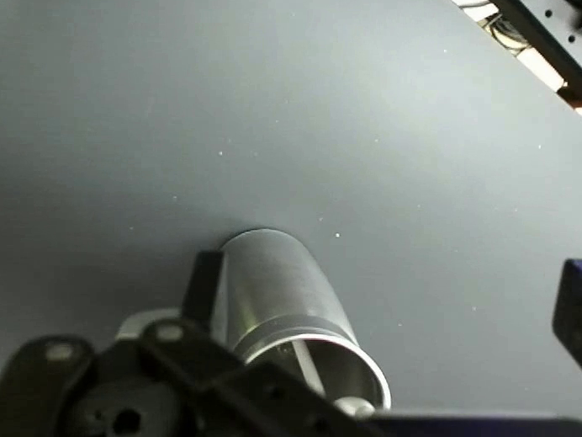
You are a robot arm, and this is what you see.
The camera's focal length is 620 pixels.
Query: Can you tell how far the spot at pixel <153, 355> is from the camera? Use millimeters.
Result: approximately 109 mm
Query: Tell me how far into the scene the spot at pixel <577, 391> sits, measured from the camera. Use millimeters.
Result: approximately 592 mm
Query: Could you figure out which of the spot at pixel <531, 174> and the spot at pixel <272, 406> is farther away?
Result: the spot at pixel <531, 174>
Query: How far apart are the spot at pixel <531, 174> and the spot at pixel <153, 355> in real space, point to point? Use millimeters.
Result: approximately 498 mm
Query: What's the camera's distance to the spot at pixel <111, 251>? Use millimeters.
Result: approximately 504 mm
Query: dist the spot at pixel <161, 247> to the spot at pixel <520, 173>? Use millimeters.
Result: approximately 315 mm
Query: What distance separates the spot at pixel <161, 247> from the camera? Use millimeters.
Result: approximately 509 mm
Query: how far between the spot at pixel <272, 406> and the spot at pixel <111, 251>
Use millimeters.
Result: approximately 439 mm
